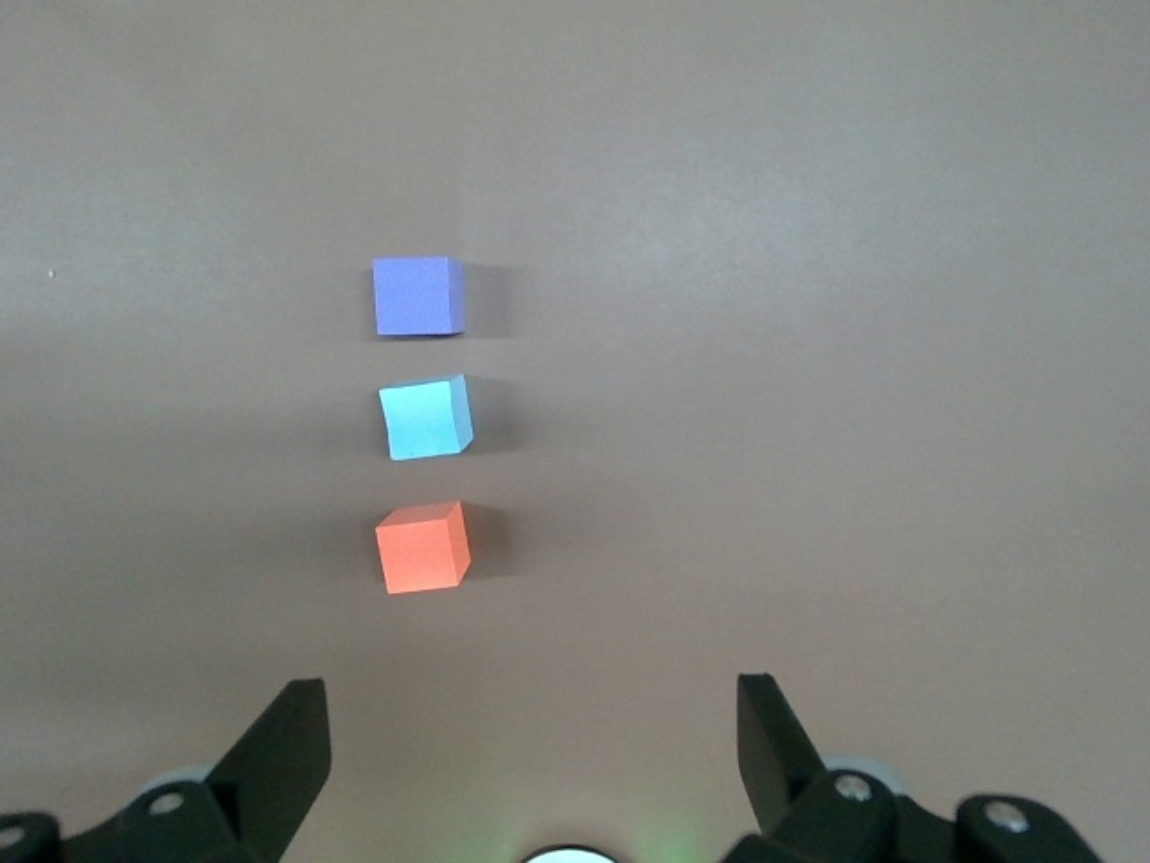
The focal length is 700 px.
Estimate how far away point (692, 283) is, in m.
0.599
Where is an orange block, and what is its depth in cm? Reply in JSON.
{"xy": [424, 556], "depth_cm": 58.6}
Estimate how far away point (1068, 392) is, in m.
0.605
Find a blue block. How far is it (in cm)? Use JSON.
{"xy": [424, 412], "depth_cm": 56.3}
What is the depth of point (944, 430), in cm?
61.5
